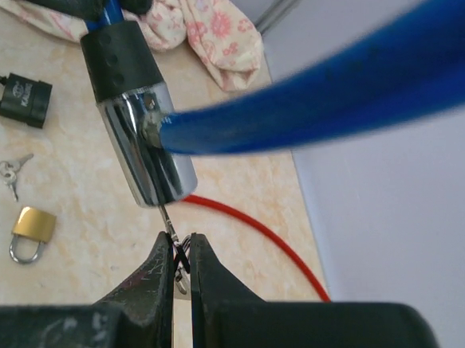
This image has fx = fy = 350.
What's the real length of the smaller brass padlock located at (36, 222), longest dimension? No need to be exact.
Approx. 2 in.
What is the Euclidean distance between the pink cloth located at (210, 21) and the little black padlock located at (21, 105)? No need to be exact.
Approx. 14 in.
Planning a pinch grasp: is the smaller brass padlock located at (36, 222) narrower than the 0.9 in finger gap? (yes/no)
No.
